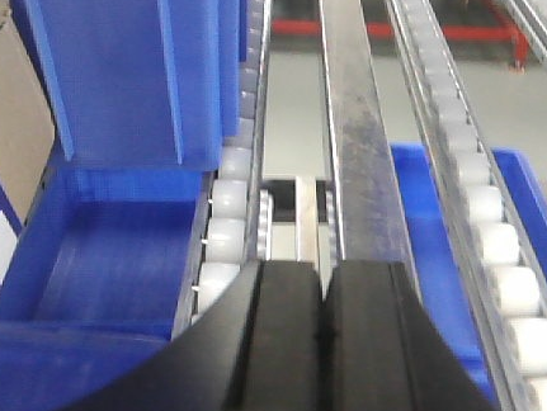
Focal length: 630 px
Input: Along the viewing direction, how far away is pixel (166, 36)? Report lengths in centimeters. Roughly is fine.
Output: around 33 cm
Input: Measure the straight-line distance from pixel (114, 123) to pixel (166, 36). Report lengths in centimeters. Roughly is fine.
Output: around 7 cm
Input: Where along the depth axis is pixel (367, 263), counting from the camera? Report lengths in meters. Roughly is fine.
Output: around 0.11 m
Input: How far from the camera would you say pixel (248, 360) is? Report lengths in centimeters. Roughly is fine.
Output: around 9 cm
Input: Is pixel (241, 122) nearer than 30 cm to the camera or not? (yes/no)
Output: no
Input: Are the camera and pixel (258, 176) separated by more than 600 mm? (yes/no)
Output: no
